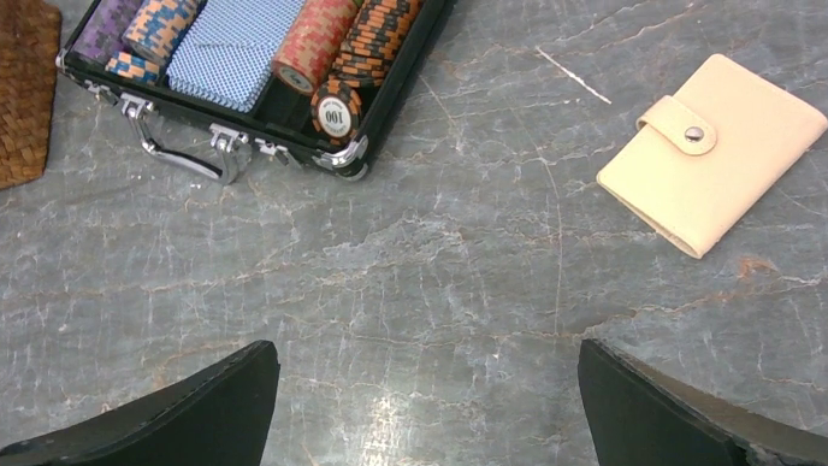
Prompt: For my lab report, what is the width of the card holder at pixel 726,133? Report lengths in cm.
Response: I'd estimate 10.6cm.

Prompt: distance camera the card holder at pixel 726,133
Report lengths in cm.
Response: Close to 29.5cm.

